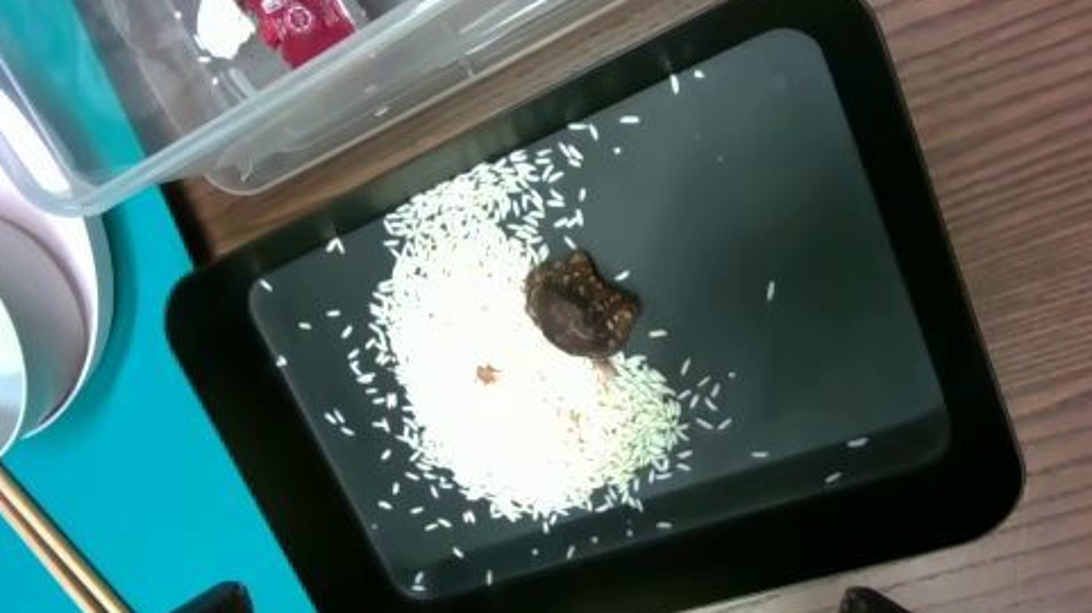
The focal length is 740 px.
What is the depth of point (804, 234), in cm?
25.9
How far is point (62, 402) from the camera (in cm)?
33.6
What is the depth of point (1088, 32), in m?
0.224
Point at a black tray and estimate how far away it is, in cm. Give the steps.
Position in the image: (761, 187)
Opposite edges: (502, 117), (666, 611)
Apparent size = sqrt((666 - 502)^2 + (611 - 117)^2) = 521 px
Physical size ≈ 19.4 cm
Distance from the camera = focal length * physical size / apparent size = 740 * 19.4 / 521 = 27.6 cm
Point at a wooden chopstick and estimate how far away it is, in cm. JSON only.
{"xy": [44, 555], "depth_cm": 38.7}
